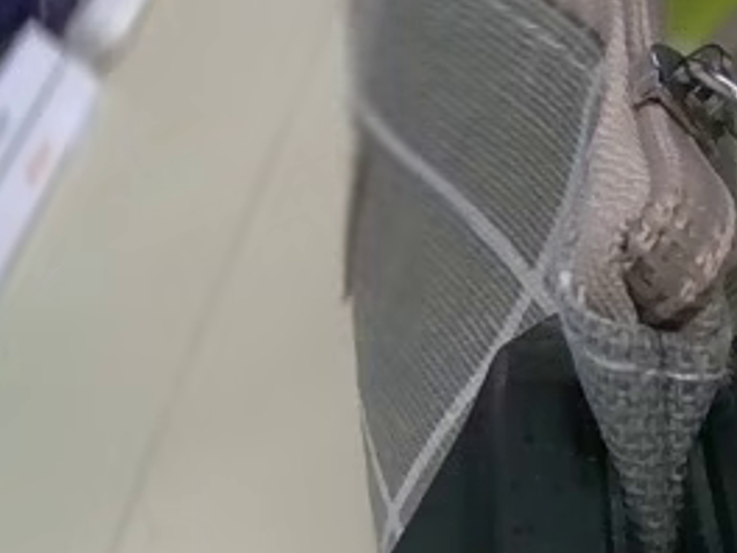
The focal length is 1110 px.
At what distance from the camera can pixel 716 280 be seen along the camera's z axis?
7.0 cm

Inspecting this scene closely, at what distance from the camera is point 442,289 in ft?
0.45

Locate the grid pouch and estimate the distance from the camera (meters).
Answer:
(459,155), 0.133 meters

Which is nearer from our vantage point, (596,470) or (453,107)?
(596,470)

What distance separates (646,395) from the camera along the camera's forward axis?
0.07 metres

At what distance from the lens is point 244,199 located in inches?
14.91

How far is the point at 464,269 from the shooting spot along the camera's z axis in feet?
0.43

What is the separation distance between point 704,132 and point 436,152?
6.0cm

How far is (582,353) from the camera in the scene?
2.80 inches

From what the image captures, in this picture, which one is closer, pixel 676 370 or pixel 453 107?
pixel 676 370

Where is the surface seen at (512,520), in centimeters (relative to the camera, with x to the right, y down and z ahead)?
(0.9, 1.5, 6.5)

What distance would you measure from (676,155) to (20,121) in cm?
58.2

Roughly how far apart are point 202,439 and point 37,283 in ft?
0.80

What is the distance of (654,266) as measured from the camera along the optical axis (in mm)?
71

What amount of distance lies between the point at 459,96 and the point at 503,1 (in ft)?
0.05

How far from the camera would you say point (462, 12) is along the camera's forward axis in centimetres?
13.0

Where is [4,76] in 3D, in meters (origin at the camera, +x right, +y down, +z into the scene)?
(-0.197, -0.109, 0.625)
